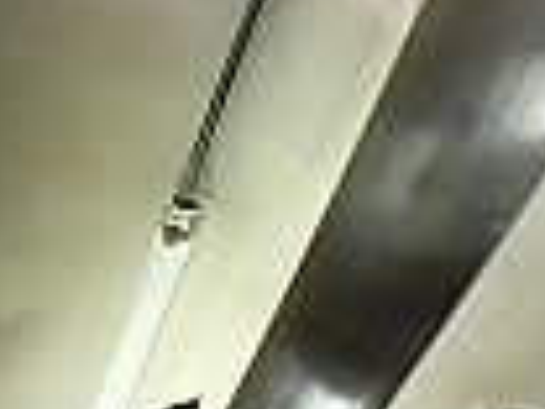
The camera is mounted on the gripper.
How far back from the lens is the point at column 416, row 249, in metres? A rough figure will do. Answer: 0.13 m.
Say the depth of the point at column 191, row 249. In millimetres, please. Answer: 845 mm.
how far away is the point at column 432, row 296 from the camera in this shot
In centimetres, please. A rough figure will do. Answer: 13 cm.
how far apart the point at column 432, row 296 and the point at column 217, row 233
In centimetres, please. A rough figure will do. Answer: 72 cm.
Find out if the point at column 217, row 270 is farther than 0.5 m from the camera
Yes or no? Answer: Yes.
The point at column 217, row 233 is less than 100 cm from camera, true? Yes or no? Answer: Yes.
